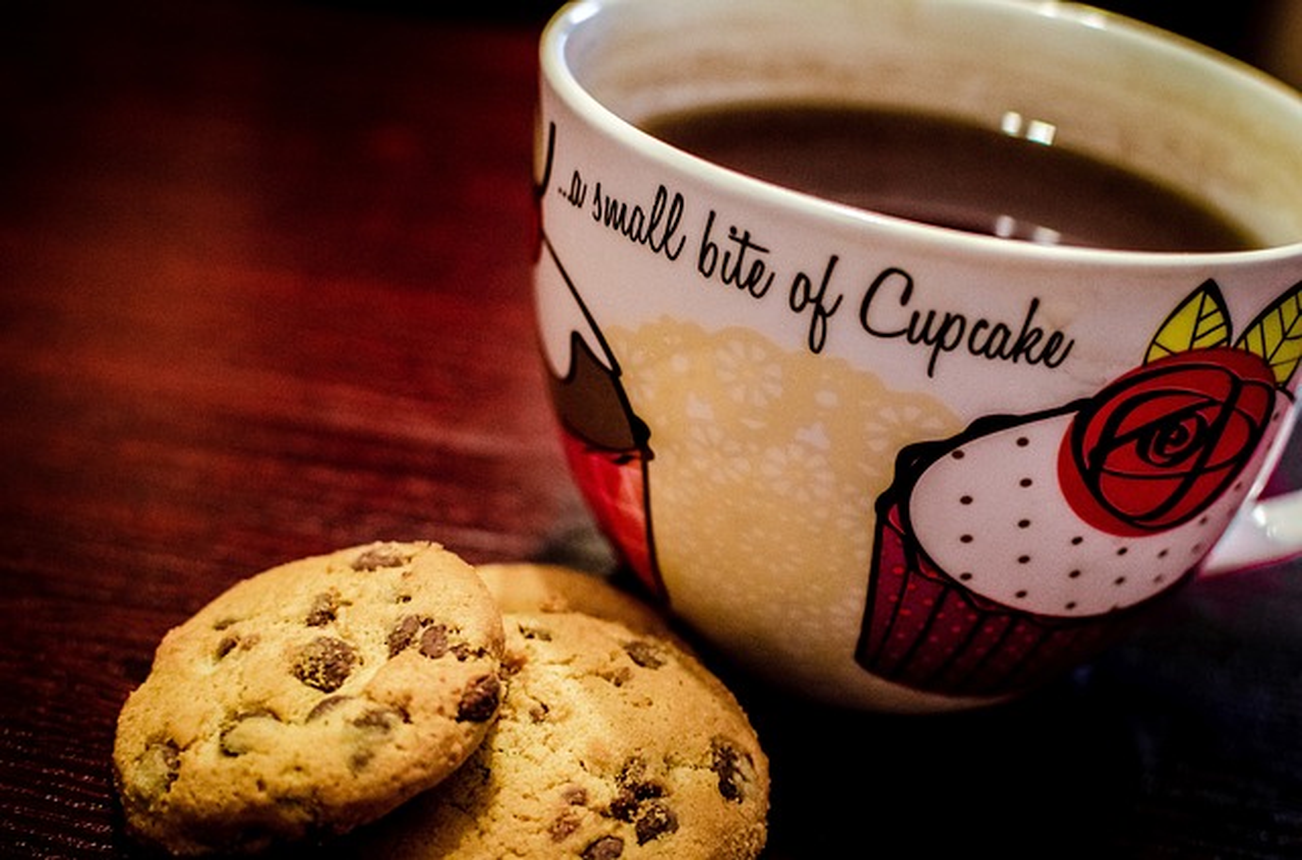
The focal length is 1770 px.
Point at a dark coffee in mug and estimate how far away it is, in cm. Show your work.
Location: (953, 177)
Endpoints: (641, 123), (1258, 244)
Size in the image = √((1258 - 641)² + (244 - 123)²) = 629 px
Physical size ≈ 8.3 cm
Distance from the camera = focal length × physical size / size in the image = 1770 × 8.3 / 629 = 23.4 cm
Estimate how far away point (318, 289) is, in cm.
28.4
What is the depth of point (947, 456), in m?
0.176
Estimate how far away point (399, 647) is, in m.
0.176
